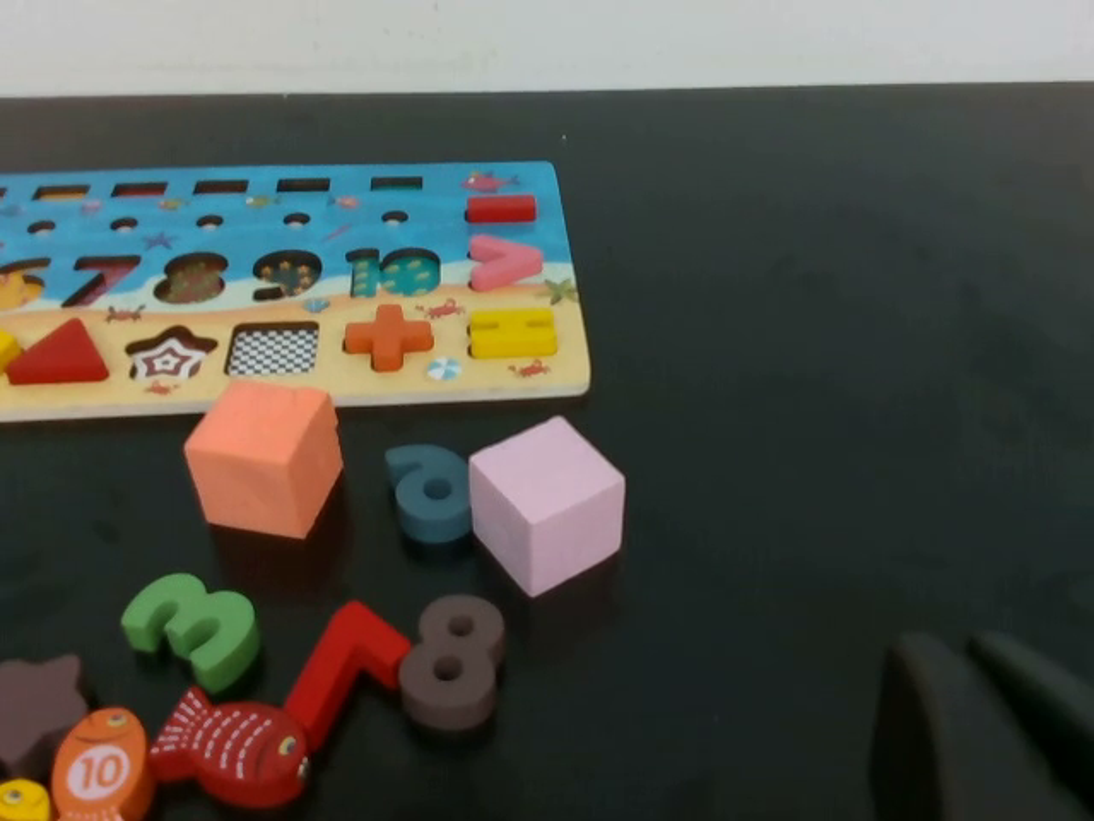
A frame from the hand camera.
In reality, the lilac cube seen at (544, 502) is 6 cm wide.
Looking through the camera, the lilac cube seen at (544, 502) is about 33 cm away.
